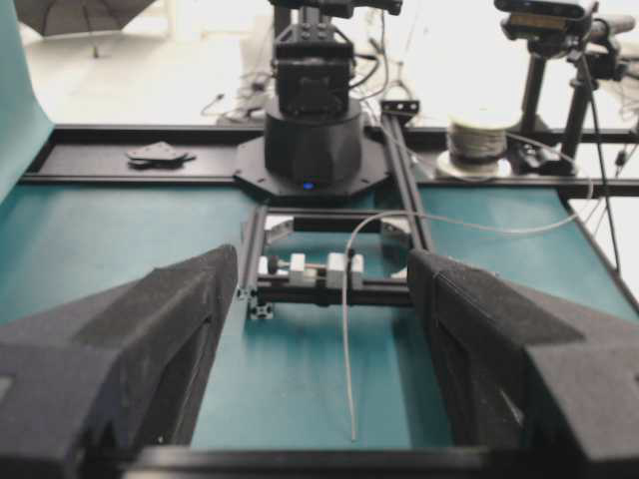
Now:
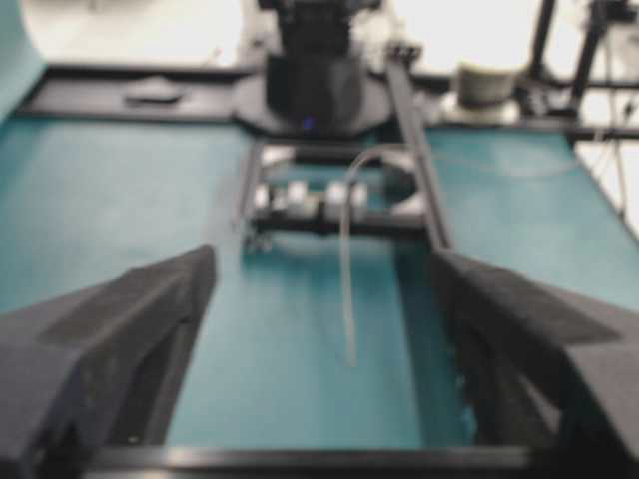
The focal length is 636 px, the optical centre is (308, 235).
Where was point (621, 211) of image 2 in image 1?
[615, 267]
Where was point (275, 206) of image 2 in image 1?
[277, 272]
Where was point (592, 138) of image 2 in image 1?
[585, 195]
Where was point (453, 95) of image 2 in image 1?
[448, 152]
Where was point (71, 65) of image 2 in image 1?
[77, 128]
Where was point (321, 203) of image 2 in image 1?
[322, 269]
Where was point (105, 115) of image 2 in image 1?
[111, 179]
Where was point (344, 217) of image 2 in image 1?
[345, 283]
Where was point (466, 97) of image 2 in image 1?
[460, 153]
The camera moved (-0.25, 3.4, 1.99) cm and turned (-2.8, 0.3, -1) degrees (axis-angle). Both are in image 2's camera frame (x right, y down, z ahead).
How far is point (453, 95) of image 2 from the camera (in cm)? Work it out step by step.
Match in image 1: (448, 152)
Lens distortion: small
Corrected for the turn = (448, 152) rotated by (2.8, -0.3, 1) degrees = (447, 123)
Disparity in y = 123 - 95 = 28 px
Pixels from centre = 123 - 235 = -112 px
Depth = (focal length × move down - pixels from centre × move ahead) / disparity = (636 × 3.4 - (-112) × 1.99) / 28 = (2162.4 - (-222.88)) / 28 = 2385.28 / 28 = 85.2 cm
